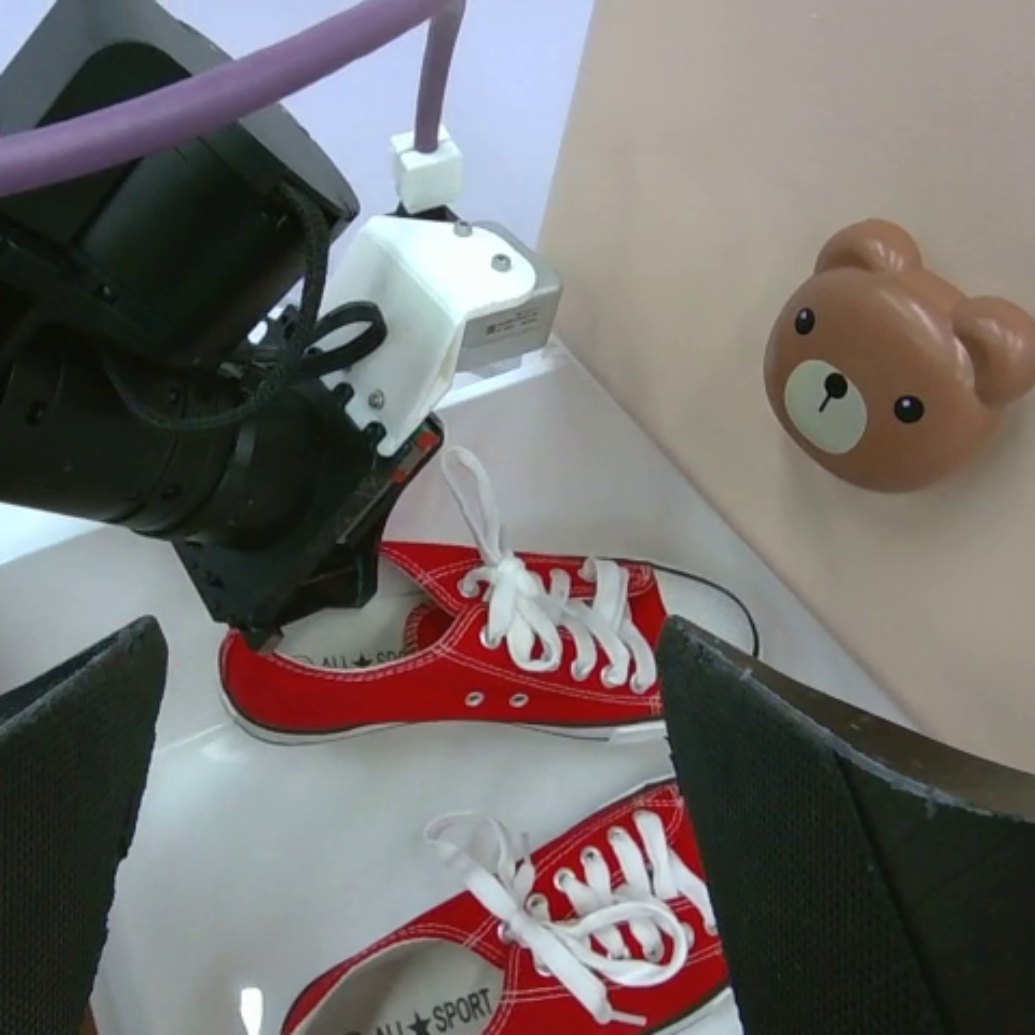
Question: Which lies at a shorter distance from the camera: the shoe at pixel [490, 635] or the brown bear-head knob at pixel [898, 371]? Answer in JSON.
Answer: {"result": "brown bear-head knob"}

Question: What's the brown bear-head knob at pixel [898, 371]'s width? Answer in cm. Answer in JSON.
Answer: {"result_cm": 5.1}

